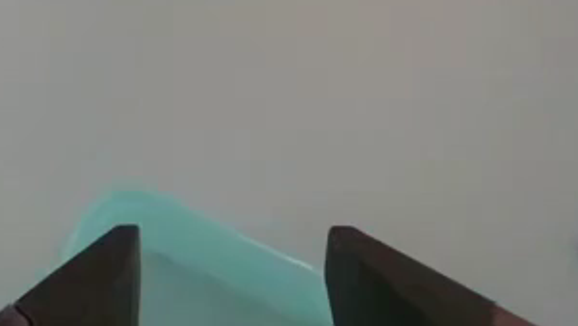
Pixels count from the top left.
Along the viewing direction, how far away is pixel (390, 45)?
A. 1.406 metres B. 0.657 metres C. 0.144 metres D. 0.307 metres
D
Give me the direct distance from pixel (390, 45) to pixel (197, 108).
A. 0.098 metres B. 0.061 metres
A
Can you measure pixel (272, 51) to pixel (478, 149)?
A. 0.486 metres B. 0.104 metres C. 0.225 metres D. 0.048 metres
B
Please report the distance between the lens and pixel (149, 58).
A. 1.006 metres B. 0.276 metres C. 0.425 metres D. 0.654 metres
B
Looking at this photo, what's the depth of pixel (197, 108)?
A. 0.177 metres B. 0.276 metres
B
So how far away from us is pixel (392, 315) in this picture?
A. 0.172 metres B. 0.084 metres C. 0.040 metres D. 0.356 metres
B
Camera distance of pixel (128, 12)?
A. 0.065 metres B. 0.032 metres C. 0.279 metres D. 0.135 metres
C
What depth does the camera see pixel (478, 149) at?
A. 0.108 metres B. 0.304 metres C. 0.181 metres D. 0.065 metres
B
